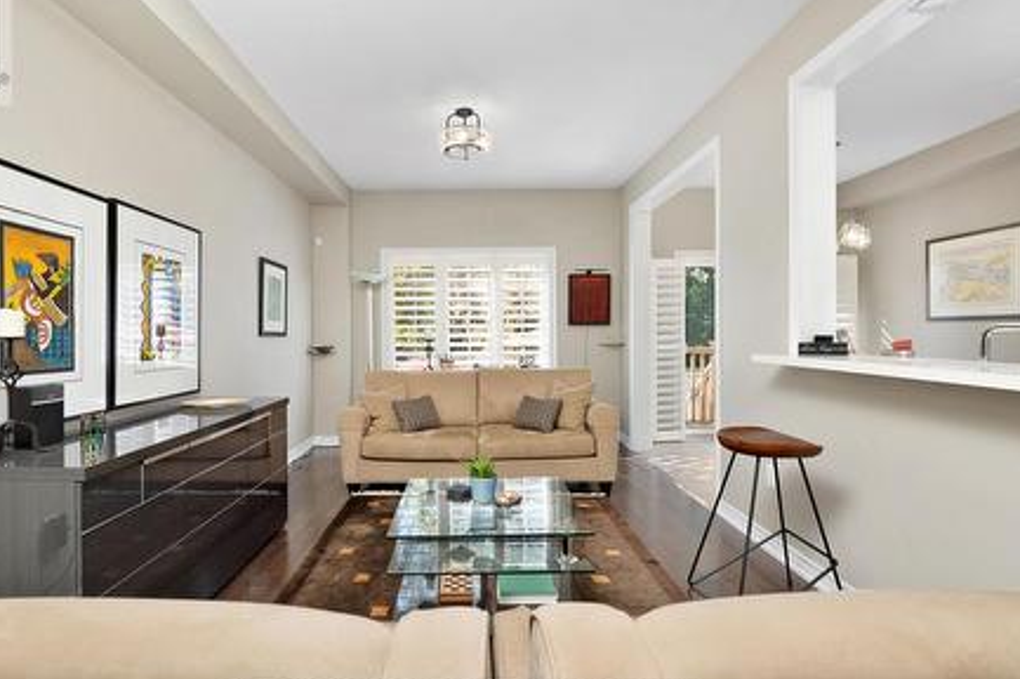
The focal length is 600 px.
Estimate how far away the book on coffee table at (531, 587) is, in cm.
261.7
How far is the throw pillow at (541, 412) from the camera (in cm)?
476.2
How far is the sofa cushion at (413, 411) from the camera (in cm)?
481.6
